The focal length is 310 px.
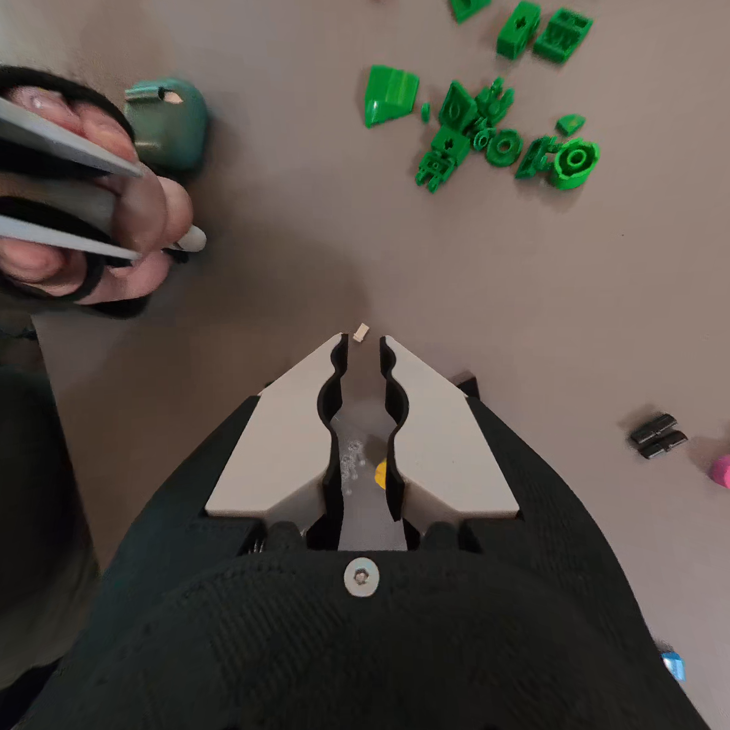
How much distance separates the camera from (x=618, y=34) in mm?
131

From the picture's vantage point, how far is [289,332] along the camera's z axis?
19.1 centimetres

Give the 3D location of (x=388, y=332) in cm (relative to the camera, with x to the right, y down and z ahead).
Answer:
(1.3, -1.8, 16.9)

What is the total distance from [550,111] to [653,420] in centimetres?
14.4

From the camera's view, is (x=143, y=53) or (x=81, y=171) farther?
(x=143, y=53)

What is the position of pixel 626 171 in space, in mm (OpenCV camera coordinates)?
(112, -83, 131)

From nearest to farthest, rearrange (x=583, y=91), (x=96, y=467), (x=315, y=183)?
1. (x=583, y=91)
2. (x=315, y=183)
3. (x=96, y=467)

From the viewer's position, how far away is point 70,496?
30.2 cm

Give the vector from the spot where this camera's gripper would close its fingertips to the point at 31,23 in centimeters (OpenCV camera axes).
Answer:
(-29.7, -29.0, 12.0)

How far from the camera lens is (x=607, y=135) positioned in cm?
13.3

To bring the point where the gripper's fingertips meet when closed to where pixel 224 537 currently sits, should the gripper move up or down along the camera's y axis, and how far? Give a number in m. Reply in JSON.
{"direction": "down", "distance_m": 0.047}

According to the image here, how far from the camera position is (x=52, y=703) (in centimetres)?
4.1

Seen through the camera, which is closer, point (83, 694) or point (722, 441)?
point (83, 694)

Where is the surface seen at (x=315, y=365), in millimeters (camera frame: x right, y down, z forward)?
(-18, 0, 110)

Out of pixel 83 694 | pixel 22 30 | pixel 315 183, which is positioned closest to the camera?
pixel 83 694

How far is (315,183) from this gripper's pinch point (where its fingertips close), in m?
0.103

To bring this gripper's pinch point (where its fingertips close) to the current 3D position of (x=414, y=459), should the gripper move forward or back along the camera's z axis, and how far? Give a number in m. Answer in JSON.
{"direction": "back", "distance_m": 0.078}

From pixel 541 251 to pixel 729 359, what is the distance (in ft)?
0.272

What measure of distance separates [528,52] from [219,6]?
0.666ft

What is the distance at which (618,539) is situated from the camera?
0.135 meters

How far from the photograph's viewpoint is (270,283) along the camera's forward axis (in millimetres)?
194

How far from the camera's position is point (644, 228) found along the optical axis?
0.425ft

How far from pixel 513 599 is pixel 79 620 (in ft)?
1.582

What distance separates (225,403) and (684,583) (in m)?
0.252

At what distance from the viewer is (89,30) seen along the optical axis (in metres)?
0.247

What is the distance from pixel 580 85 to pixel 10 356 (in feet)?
6.085
